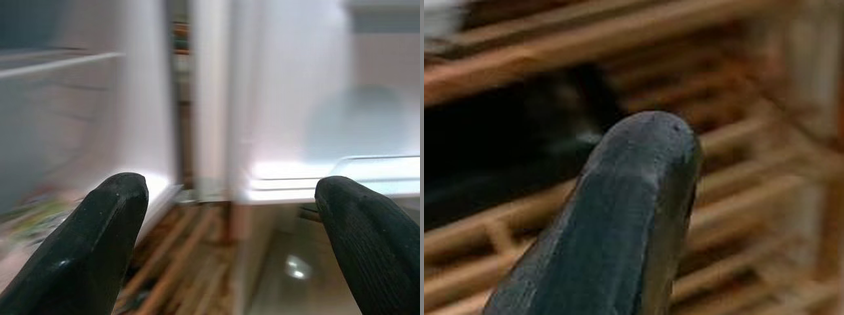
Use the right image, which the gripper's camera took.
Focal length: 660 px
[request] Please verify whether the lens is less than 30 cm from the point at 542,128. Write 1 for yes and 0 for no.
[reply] 0
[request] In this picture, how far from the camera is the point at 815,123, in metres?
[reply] about 0.542 m
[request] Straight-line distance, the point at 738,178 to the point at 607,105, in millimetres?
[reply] about 122 mm
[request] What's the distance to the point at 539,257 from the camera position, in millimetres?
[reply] about 69 mm
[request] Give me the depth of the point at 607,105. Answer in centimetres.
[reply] about 54.2 cm
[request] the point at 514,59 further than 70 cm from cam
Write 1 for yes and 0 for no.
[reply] 0
